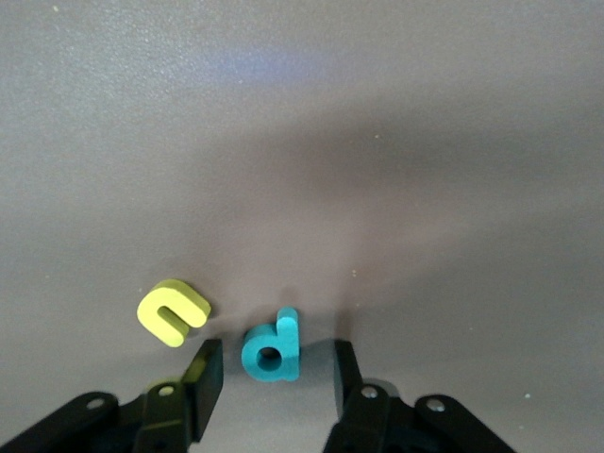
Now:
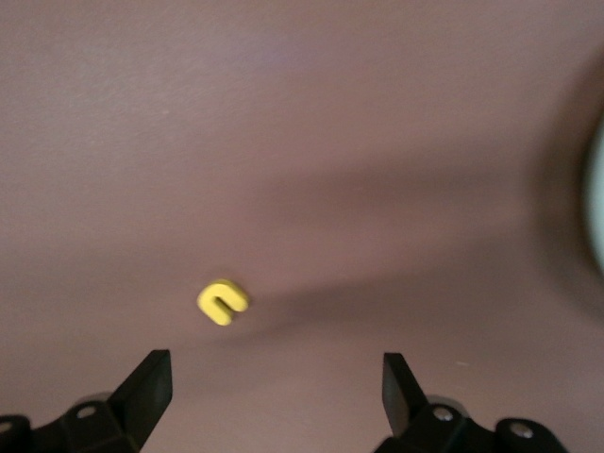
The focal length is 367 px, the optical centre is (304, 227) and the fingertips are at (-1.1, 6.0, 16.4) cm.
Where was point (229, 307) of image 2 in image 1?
[182, 320]
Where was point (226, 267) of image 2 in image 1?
[175, 262]
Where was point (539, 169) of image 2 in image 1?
out of view
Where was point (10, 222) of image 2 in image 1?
out of view
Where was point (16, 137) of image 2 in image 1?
out of view
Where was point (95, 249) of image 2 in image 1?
out of view
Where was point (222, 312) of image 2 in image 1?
[172, 328]
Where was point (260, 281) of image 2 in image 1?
[225, 282]
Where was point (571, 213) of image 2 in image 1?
out of view
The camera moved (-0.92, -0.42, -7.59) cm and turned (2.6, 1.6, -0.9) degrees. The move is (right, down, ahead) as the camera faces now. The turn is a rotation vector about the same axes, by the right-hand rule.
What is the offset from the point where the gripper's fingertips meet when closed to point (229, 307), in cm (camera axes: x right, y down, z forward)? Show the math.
Match in image 1: (182, 320)
Lens distortion: small
Corrected for the turn = (182, 320) rotated by (-2.6, -1.6, 0.9) degrees = (167, 337)
Disparity in x = 167 - 229 = -62 px
Pixels from centre = 167 - 304 = -137 px
Depth = (focal length * move right - pixels from centre * move ahead) / disparity = (367 * (-0.92) - (-137) * (-7.59)) / (-62) = (-337.64 - 1039.83) / (-62) = -1377.47 / (-62) = 22.2 cm
Right of the camera = (x - centre x) * depth / focal length = (229 - 304) * 22.2 / 367 = -4.5 cm
Down from the camera = (y - centre y) * depth / focal length = (307 - 227) * 22.2 / 367 = 4.8 cm
Offset = (right, down, depth) - fingertips = (-4.5, 4.8, 22.2) - (-1.1, 6.0, 16.4) = (-3.4, -1.2, 5.8) cm
Is that point where the fingertips would close? no
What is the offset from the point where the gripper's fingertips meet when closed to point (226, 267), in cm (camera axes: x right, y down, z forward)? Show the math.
Match in image 1: (175, 262)
Lens distortion: small
Corrected for the turn = (175, 262) rotated by (-2.6, -1.6, 0.9) degrees = (162, 277)
Disparity in x = 162 - 226 = -64 px
Pixels from centre = 162 - 304 = -142 px
Depth = (focal length * move right - pixels from centre * move ahead) / disparity = (367 * (-0.92) - (-142) * (-7.59)) / (-64) = (-337.64 - 1077.78) / (-64) = -1415.42 / (-64) = 22.1 cm
Right of the camera = (x - centre x) * depth / focal length = (226 - 304) * 22.1 / 367 = -4.7 cm
Down from the camera = (y - centre y) * depth / focal length = (267 - 227) * 22.1 / 367 = 2.4 cm
Offset = (right, down, depth) - fingertips = (-4.7, 2.4, 22.1) - (-1.1, 6.0, 16.4) = (-3.6, -3.6, 5.7) cm
Is that point where the fingertips would close? no
